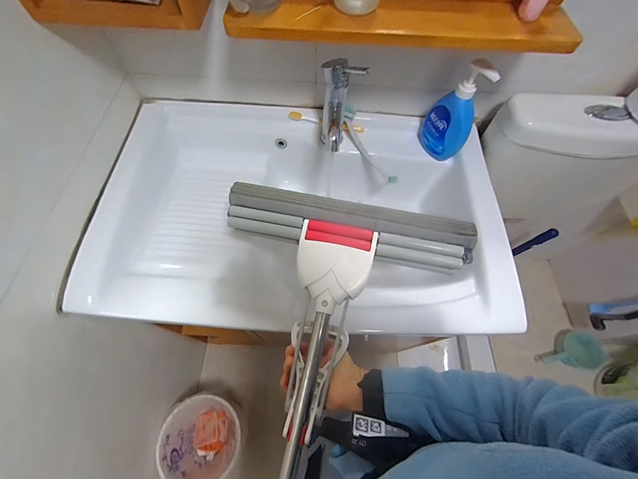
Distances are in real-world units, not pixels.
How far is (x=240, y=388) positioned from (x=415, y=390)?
1025mm

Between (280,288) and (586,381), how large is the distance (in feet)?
4.649

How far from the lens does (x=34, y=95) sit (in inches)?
17.84

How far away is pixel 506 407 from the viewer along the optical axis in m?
0.302

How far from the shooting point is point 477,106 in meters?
0.697

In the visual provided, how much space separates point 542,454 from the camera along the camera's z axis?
0.545ft

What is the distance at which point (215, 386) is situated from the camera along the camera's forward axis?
116.8cm

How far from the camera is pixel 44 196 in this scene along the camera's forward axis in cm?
47.5

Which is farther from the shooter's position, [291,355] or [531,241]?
[531,241]

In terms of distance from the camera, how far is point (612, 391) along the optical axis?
3.785 ft

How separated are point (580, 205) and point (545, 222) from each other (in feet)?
0.686

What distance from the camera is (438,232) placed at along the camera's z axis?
0.439 m

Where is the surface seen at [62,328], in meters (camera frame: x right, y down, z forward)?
(-0.454, 0.158, 0.508)

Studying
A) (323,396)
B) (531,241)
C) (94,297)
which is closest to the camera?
(323,396)

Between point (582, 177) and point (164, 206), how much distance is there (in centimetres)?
131.1

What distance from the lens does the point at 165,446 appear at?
0.891m

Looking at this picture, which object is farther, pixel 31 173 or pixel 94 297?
pixel 94 297

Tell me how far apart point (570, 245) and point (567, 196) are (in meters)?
0.300

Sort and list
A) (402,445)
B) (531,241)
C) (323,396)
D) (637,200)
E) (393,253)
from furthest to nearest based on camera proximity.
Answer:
1. (531,241)
2. (637,200)
3. (393,253)
4. (323,396)
5. (402,445)

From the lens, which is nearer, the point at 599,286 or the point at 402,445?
the point at 402,445

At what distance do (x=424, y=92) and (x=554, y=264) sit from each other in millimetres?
1253

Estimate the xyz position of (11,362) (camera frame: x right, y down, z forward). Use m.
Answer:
(-0.459, 0.184, 0.428)

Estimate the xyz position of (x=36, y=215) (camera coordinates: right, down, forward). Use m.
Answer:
(-0.457, -0.039, 0.465)
